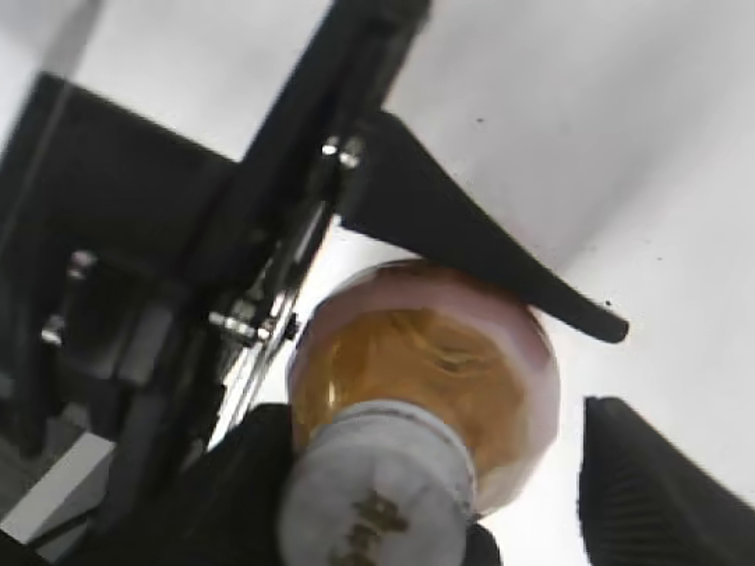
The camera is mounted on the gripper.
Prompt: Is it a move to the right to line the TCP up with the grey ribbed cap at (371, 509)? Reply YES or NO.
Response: NO.

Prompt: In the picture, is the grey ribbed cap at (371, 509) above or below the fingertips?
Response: Below.

